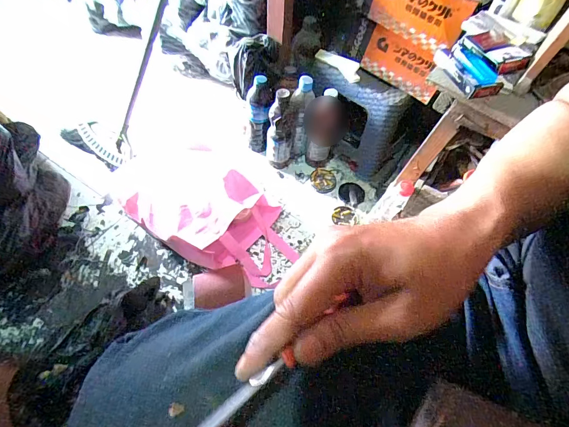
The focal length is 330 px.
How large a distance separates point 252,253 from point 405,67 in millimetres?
532

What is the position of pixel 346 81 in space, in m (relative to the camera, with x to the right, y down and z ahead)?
(0.142, -0.302, 0.763)

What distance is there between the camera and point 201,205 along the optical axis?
2.242ft

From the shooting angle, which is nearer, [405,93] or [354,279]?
[354,279]

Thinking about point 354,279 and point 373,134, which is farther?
point 373,134

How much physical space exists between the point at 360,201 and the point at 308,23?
454 millimetres

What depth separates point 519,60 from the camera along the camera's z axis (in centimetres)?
45.7

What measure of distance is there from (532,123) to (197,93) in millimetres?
1006

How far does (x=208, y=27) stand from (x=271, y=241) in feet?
1.821

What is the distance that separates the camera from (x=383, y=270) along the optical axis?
180 mm

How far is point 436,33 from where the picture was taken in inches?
24.97

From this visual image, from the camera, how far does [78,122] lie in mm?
911

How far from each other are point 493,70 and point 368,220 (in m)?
0.373

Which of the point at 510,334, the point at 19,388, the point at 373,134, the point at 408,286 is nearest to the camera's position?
the point at 408,286

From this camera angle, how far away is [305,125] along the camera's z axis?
84.7 cm

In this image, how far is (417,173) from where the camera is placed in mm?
640

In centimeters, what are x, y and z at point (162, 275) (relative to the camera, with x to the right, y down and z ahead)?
(-26.7, 13.5, 73.1)

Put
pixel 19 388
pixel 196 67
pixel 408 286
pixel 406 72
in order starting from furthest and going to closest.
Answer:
1. pixel 196 67
2. pixel 406 72
3. pixel 19 388
4. pixel 408 286

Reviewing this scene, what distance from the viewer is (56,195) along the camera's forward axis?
2.553ft

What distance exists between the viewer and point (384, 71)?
74.1 centimetres

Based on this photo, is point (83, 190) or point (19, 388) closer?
point (19, 388)

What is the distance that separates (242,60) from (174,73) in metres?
0.407

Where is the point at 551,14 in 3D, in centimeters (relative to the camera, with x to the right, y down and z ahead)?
(41.3, -30.8, 51.8)
